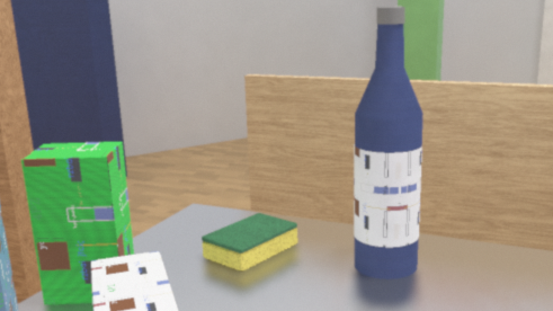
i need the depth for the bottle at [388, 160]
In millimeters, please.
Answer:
About 668 mm
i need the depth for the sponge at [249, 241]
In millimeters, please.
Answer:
About 751 mm
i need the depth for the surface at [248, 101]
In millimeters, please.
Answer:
About 1141 mm
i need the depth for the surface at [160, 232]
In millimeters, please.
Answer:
About 869 mm
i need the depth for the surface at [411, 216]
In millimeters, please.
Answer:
About 693 mm
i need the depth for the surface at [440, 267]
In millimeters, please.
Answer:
About 729 mm
